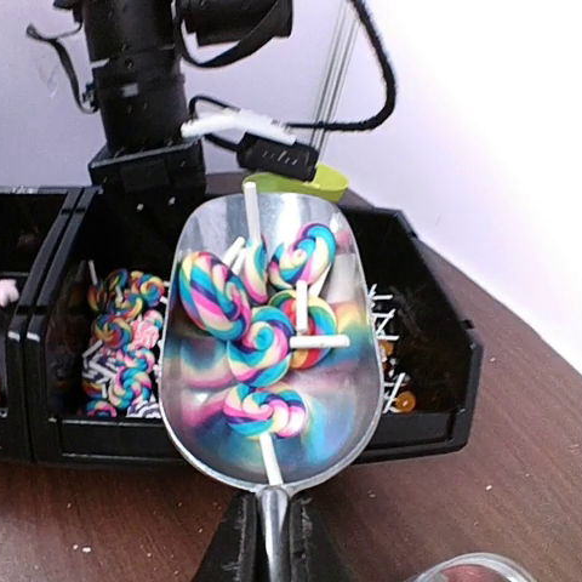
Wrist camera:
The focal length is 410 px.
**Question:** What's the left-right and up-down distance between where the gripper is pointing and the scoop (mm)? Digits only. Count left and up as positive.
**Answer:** (-18, 17)

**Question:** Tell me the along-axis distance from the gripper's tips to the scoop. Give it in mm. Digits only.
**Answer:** 26

